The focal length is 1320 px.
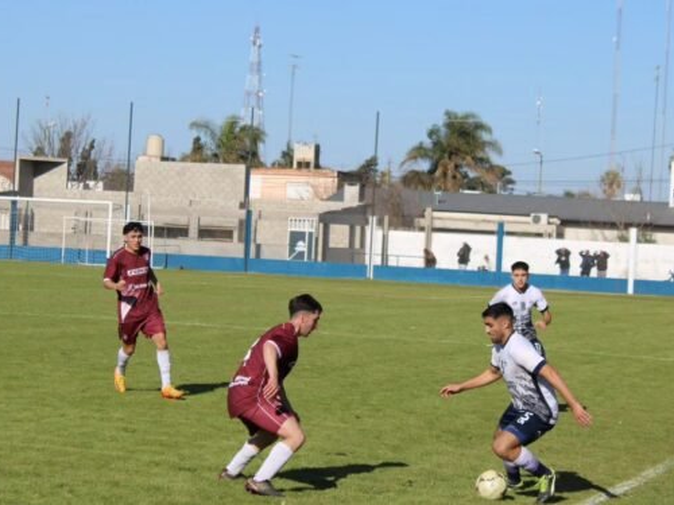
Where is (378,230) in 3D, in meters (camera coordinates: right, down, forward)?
(2.02, -1.06, 64.66)

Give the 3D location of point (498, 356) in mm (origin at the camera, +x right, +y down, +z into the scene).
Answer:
(1248, 804, 10174)

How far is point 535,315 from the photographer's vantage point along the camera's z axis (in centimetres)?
3210

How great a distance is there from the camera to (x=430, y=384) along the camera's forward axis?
17.9 meters

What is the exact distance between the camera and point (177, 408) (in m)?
14.2

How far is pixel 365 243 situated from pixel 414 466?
53.1 m

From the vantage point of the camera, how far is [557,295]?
49.0 m

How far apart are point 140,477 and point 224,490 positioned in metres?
0.73

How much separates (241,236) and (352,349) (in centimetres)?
4665

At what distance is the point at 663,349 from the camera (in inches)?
1030

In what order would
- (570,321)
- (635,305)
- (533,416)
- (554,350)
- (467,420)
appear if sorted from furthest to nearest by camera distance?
1. (635,305)
2. (570,321)
3. (554,350)
4. (467,420)
5. (533,416)

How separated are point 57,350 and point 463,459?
9.35m

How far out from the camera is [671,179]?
76.5 m

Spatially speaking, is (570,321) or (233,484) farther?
(570,321)

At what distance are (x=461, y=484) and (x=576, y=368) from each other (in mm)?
11105

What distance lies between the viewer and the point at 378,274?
59.4m

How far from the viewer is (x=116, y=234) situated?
66.3m

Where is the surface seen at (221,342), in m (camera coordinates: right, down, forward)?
(-1.99, 1.56, 22.73)

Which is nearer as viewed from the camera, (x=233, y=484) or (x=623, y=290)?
(x=233, y=484)

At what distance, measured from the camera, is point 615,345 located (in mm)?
26448

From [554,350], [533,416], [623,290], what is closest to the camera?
[533,416]

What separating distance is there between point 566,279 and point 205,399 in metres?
42.8
